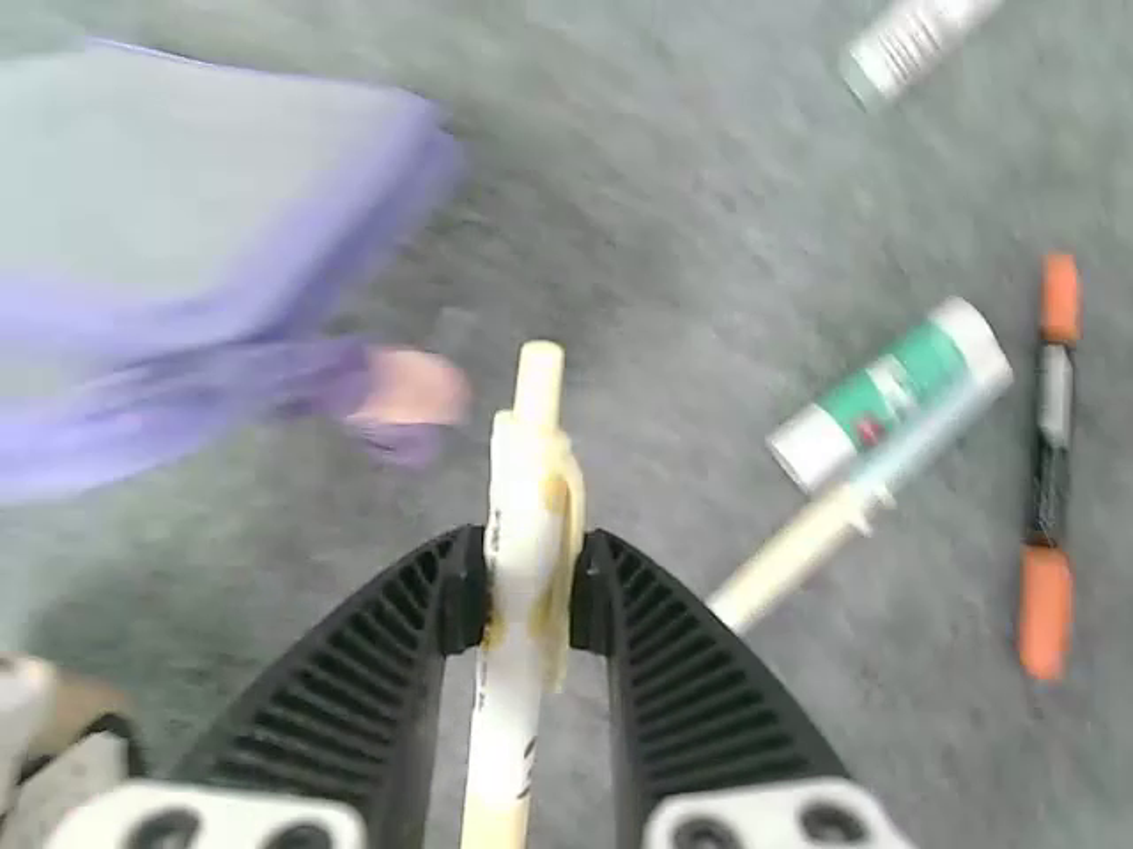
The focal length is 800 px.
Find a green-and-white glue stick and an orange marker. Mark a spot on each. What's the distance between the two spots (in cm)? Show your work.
Green-and-white glue stick: at (889, 391), depth: about 27.1 cm
Orange marker: at (1052, 464), depth: about 28.1 cm
Gap across the image: about 6.6 cm
Depth gap = 28.1 - 27.1 = 1.0 cm
Total distance = sqrt(gap across the image^2 + depth gap^2) = sqrt(6.6^2 + 1.0^2) = 6.7 cm
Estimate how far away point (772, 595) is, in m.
0.283
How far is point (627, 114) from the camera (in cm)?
28.8
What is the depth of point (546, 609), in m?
0.123
